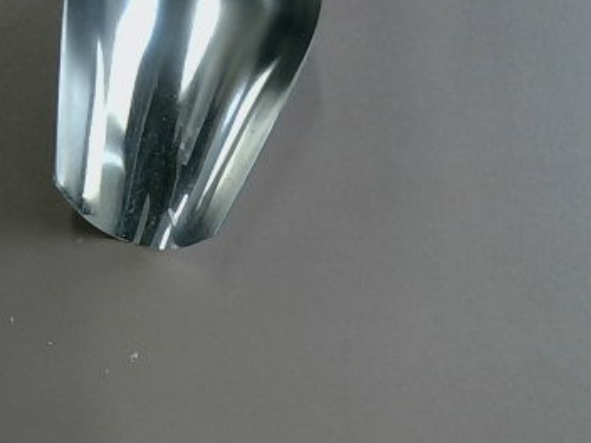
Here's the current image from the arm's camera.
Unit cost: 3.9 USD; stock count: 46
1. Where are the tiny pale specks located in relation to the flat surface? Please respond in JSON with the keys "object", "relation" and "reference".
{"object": "tiny pale specks", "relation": "on", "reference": "flat surface"}
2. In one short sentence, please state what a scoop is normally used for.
A scoop is normally used for picking up and transferring loose material.
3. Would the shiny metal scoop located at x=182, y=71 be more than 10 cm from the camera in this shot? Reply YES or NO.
YES
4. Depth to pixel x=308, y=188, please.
About 33.4 cm from the camera.
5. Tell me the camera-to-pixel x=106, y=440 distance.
Somewhere near 31.3 cm.
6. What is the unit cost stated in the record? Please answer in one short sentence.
The stated unit cost is 3.9 USD.
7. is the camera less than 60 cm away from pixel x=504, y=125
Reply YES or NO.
YES
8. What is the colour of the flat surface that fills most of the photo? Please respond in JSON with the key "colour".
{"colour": "grey"}
